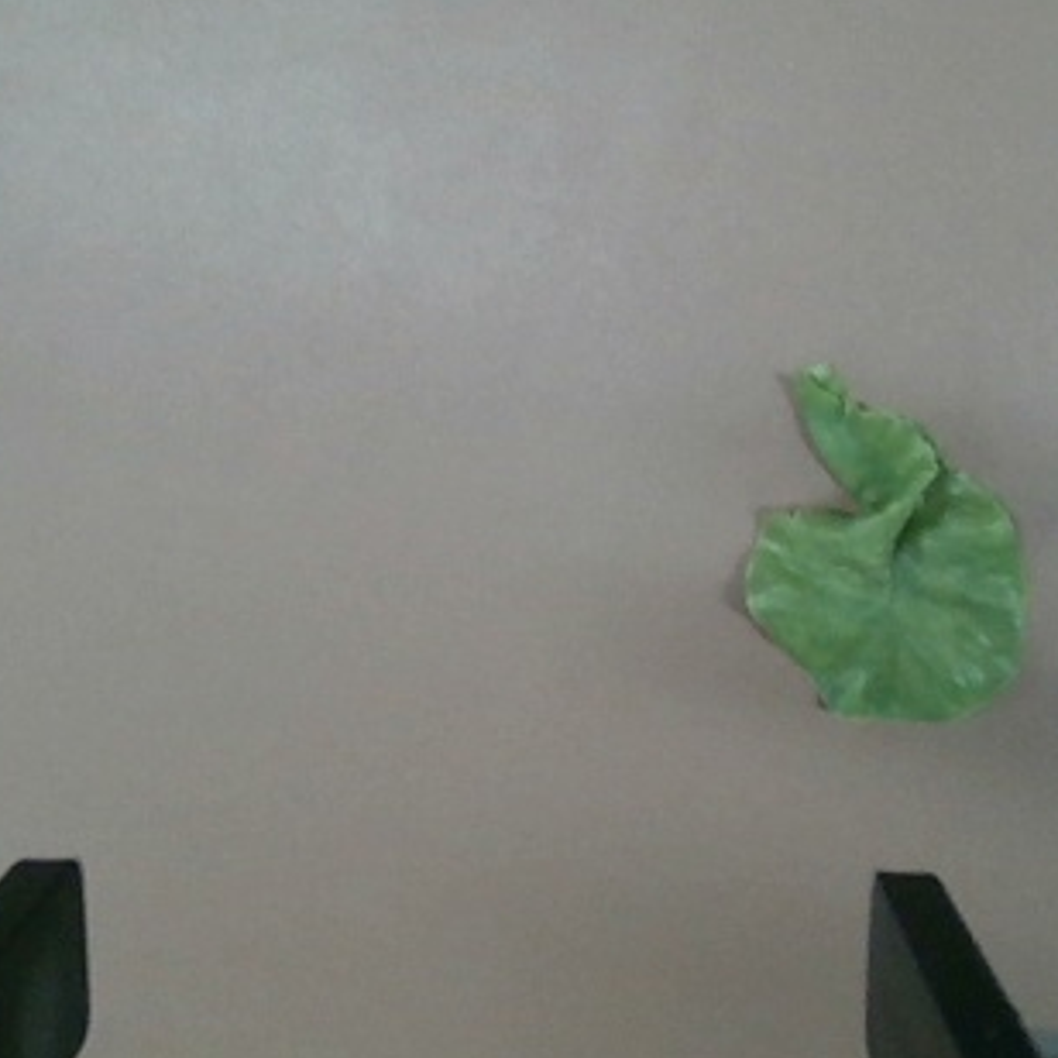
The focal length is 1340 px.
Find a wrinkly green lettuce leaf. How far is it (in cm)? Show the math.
Location: (891, 599)
Edges: (857, 714), (929, 438)
Size in pixels = √((929 - 857)² + (714 - 438)²) = 285 px
Actual size ≈ 11.7 cm
Distance = focal length × actual size / size in pixels = 1340 × 11.7 / 285 = 55.0 cm
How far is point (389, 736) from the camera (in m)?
0.564
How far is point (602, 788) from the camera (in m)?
0.559
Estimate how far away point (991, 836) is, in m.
0.548
